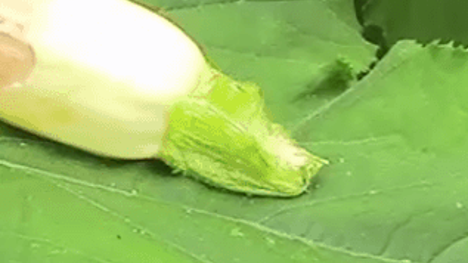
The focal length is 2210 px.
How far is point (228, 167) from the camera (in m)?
0.396
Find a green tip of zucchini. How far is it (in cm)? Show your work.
Location: (235, 141)
Endpoints: (171, 107), (309, 182)
Span in pixels = sqrt((309 - 171)^2 + (182 - 107)^2) = 157 px
Real span: about 2.8 cm
Depth = focal length * real span / span in pixels = 2210 * 2.8 / 157 = 39.4 cm
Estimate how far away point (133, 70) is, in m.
0.396
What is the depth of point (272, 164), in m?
0.395
